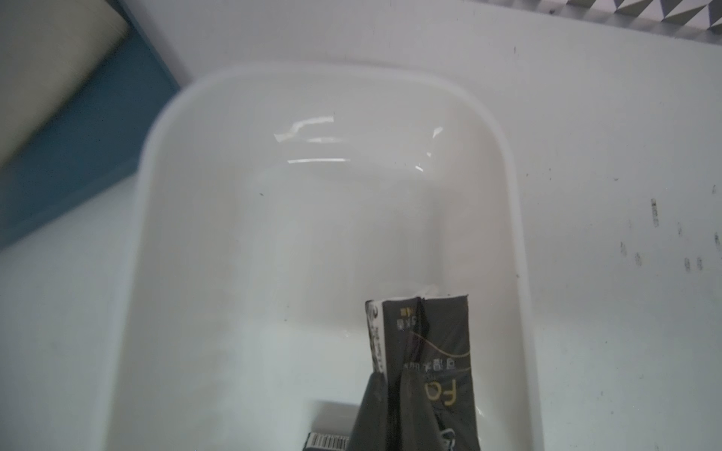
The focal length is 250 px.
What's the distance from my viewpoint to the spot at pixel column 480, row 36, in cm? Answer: around 21.9 cm
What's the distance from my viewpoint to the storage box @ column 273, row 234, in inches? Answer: around 6.6 in
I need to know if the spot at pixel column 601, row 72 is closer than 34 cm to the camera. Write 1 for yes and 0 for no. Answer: 1
